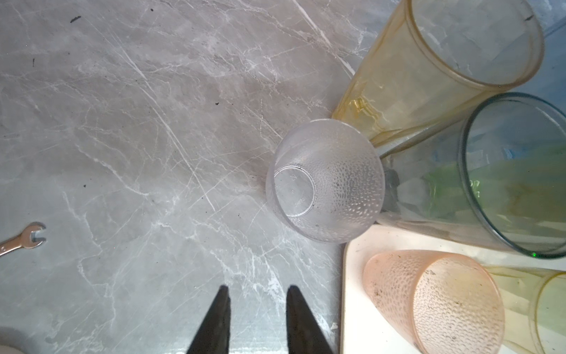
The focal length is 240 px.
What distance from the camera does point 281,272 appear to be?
9.43 inches

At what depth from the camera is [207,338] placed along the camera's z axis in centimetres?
6.8

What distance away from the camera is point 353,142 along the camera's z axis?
177 mm

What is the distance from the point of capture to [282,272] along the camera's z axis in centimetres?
24.0

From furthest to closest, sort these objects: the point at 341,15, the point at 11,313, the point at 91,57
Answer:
the point at 341,15
the point at 91,57
the point at 11,313

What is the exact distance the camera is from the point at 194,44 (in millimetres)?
250

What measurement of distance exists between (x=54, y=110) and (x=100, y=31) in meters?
0.092

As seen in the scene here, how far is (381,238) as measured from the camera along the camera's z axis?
0.869 ft

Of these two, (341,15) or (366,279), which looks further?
(341,15)

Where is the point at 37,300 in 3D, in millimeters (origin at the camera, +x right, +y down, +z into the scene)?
(-213, 100, 190)

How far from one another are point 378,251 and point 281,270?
10.4cm

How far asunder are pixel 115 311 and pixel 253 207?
15.0 centimetres

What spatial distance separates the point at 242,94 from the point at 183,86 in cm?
6.4

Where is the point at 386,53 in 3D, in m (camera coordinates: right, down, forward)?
(0.066, -0.075, 0.157)

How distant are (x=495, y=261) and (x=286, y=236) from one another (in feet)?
0.772

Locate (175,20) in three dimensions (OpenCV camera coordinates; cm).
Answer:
(-12.1, -16.5, 24.9)

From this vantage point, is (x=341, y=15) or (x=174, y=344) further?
(x=341, y=15)

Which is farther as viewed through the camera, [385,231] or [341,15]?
[341,15]

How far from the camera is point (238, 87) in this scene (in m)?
0.255

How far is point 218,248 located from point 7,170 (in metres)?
0.207

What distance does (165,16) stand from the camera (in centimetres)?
24.7

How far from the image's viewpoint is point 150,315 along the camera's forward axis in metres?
0.209

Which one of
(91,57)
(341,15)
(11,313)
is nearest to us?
(11,313)
